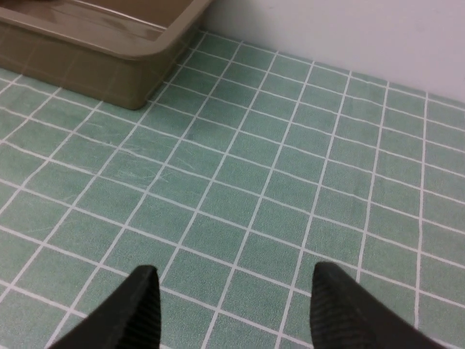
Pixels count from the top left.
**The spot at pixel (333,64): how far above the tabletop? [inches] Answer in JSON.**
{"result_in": 0.0}

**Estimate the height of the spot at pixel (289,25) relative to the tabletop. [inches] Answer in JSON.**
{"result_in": 1.5}

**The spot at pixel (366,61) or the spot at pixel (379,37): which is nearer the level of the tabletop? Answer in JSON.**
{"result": "spot at pixel (366,61)"}

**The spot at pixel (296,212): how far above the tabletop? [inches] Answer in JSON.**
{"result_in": 0.0}

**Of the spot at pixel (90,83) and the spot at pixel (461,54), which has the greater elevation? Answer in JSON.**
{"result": "spot at pixel (461,54)"}

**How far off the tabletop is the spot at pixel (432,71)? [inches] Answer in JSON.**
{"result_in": 1.1}

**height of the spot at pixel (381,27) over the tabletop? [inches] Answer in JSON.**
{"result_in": 2.5}

